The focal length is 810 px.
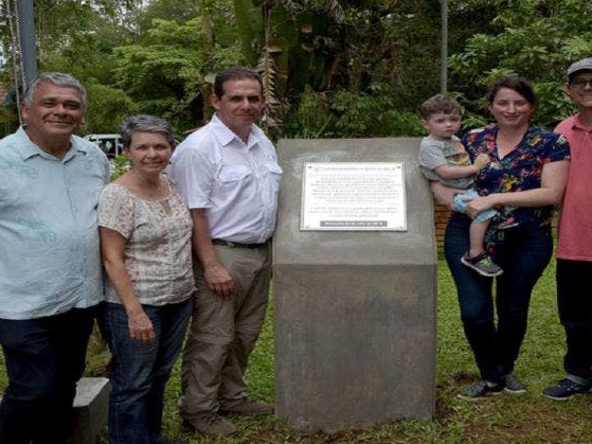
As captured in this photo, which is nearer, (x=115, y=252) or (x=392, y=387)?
(x=115, y=252)

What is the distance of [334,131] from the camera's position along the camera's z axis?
38.5 feet

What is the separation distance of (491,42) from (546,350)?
6253 mm

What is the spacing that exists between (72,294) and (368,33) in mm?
11833

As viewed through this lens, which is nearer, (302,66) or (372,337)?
(372,337)

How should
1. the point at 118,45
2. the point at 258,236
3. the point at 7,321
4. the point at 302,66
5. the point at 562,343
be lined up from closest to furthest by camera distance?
the point at 7,321, the point at 258,236, the point at 562,343, the point at 302,66, the point at 118,45

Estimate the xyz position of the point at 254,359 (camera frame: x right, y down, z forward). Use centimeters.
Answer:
(-27, 90, 527)

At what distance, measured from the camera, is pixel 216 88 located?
3.74m

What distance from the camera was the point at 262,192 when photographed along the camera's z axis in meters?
3.77

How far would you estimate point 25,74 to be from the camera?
4.69 m

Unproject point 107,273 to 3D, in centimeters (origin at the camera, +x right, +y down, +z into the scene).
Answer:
(-76, 21, 331)

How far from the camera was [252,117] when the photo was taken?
370cm

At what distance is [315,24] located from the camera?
10960mm

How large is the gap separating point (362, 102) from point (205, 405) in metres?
8.55

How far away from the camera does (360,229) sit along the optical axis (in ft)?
12.7

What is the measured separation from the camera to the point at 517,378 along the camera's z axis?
4.45 m

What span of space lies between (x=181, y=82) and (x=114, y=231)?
80.8 ft

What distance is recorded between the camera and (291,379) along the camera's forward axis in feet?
12.7

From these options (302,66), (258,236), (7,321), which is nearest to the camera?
(7,321)

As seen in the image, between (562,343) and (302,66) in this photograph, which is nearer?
(562,343)

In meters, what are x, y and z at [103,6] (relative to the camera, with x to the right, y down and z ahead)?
(-3.54, -3.96, 15.24)

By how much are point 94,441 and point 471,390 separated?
1.91 m

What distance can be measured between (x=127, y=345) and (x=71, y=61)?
55.1 feet
